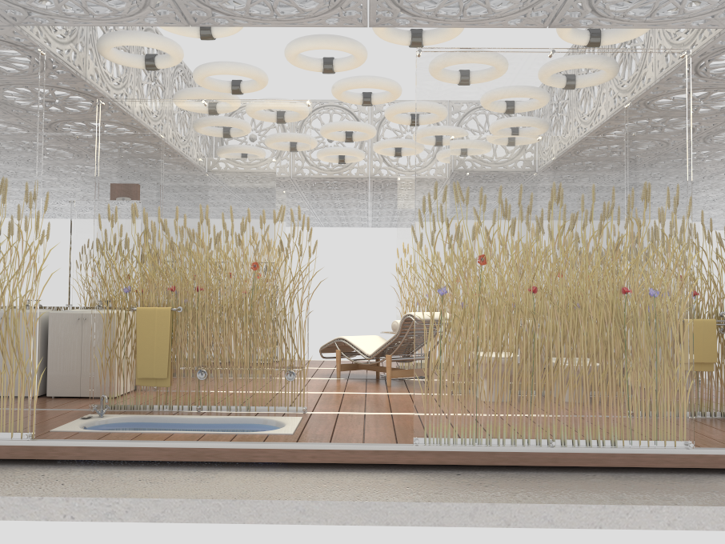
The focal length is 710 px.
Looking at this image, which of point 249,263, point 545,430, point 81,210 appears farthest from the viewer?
point 81,210

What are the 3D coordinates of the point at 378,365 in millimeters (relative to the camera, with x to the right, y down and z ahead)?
(192, 1150, 8759)

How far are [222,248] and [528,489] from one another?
10.2 feet

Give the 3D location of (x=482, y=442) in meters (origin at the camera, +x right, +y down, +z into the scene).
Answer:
(0.78, 1.10, 4.58)

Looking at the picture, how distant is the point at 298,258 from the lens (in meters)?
5.89

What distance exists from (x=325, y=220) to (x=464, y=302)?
1236 centimetres

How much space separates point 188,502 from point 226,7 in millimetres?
3015

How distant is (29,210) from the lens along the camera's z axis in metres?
4.67

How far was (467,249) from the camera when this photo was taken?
15.2 ft

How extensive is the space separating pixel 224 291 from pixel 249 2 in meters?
2.39

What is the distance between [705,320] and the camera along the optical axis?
18.8ft

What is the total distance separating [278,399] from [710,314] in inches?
143

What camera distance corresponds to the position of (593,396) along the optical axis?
15.0ft

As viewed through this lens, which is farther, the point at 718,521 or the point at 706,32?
the point at 706,32

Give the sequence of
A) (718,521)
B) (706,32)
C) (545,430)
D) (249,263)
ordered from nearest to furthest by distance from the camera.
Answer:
1. (718,521)
2. (545,430)
3. (706,32)
4. (249,263)

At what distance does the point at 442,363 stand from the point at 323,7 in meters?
2.40

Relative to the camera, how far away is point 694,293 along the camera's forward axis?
5842 mm

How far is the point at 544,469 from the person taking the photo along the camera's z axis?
4693mm

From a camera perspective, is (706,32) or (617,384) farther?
(706,32)

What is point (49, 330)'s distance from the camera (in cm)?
658

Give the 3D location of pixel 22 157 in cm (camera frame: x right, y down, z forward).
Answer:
(-224, -76, 468)

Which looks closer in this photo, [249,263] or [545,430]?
[545,430]

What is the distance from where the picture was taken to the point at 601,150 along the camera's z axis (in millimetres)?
4641
